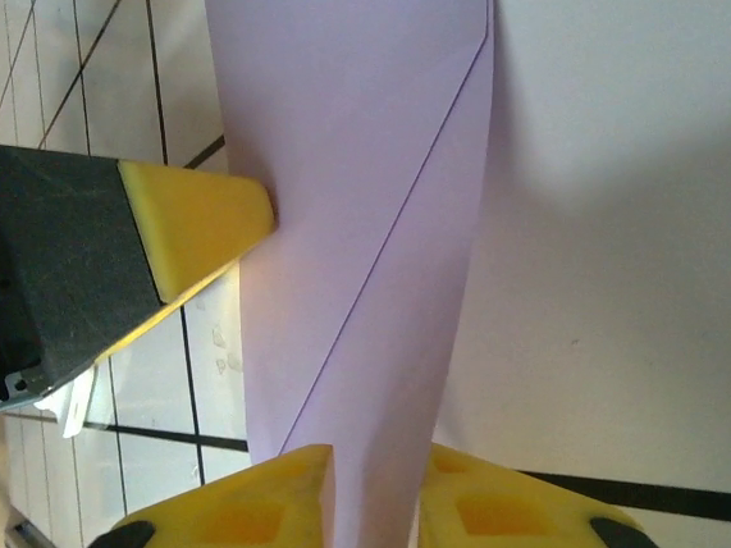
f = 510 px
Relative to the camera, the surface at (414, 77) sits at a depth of 0.108 m.
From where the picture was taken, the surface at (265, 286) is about 0.151 m away.
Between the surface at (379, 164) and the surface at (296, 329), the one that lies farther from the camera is the surface at (296, 329).
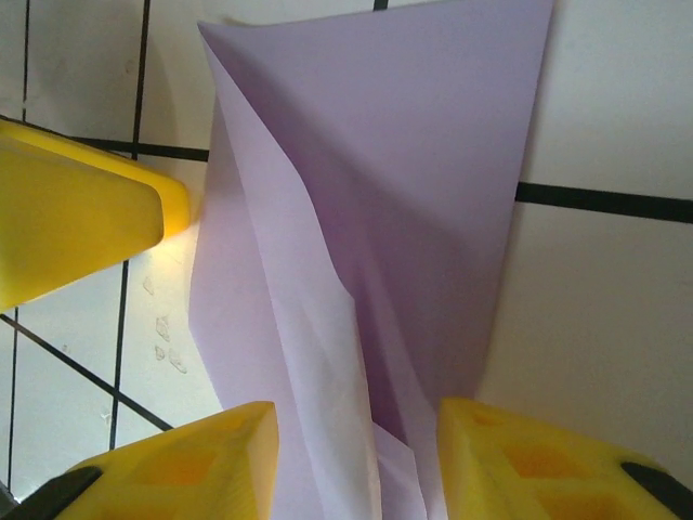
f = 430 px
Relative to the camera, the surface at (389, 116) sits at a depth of 0.103 m.
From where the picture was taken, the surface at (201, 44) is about 0.139 m away.
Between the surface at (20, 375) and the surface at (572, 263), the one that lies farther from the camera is the surface at (20, 375).
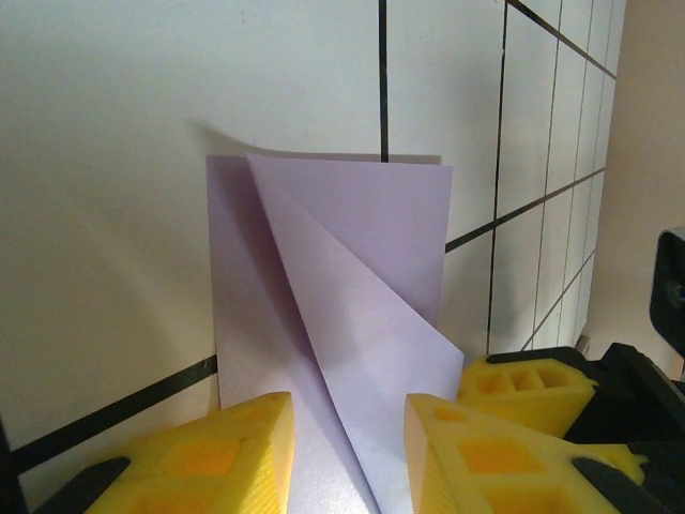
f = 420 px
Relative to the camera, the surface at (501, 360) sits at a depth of 0.172 m.
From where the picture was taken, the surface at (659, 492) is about 0.119 m away.
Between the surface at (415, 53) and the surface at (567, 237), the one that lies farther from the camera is the surface at (567, 237).
